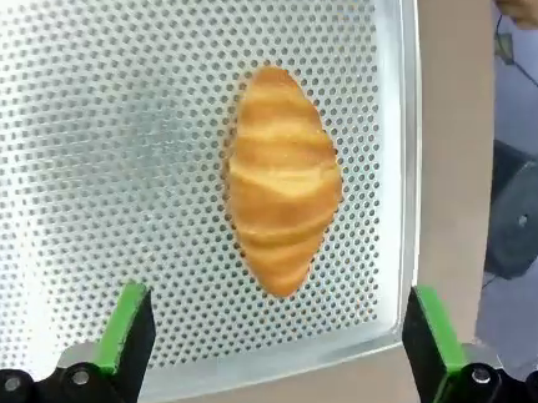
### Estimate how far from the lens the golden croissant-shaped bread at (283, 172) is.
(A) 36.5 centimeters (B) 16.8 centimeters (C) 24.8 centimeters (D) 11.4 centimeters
(C)

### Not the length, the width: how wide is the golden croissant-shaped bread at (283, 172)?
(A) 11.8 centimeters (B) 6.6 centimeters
(B)

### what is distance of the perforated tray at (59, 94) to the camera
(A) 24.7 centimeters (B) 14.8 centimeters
(A)

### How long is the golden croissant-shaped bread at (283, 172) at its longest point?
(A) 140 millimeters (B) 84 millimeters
(A)

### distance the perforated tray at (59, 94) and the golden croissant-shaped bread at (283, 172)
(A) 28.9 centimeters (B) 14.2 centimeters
(B)

